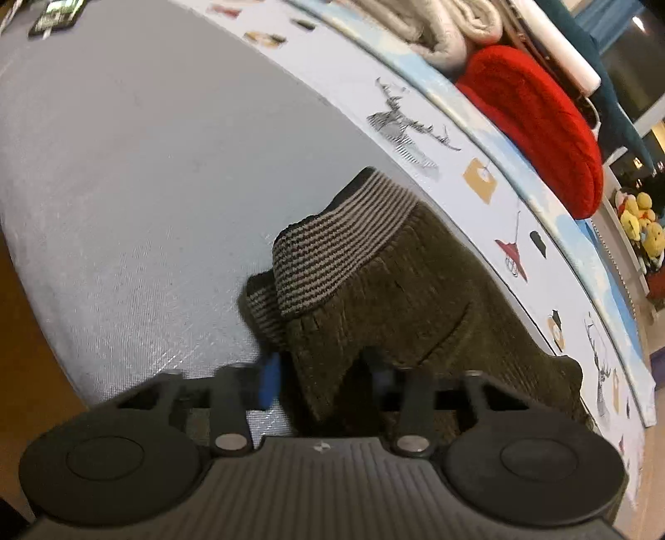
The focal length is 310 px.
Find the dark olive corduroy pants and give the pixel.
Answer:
[399, 299]

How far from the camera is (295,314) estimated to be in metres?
0.15

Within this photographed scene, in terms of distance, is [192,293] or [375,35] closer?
[192,293]

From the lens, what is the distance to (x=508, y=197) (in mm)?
487

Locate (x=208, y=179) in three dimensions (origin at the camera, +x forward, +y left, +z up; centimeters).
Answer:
(22.1, 8.9, 7.6)

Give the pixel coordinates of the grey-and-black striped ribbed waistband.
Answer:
[341, 241]

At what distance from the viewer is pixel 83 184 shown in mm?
170

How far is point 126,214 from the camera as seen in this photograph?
0.18m

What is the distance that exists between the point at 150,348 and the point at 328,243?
0.12 meters

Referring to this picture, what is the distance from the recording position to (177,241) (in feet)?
0.62

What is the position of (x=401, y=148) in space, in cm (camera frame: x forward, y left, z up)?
(37.4, -10.2, 17.0)

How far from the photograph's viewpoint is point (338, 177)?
28.7 cm

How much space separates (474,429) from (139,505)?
2.85 inches

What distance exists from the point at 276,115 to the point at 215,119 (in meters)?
0.07

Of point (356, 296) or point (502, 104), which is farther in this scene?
point (502, 104)

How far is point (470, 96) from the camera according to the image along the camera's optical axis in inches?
27.28

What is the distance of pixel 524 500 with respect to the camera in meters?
0.04

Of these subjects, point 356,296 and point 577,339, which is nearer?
point 356,296

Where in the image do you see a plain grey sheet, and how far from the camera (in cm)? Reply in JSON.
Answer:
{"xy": [146, 166], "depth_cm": 20.0}

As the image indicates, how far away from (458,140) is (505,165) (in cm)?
15.2
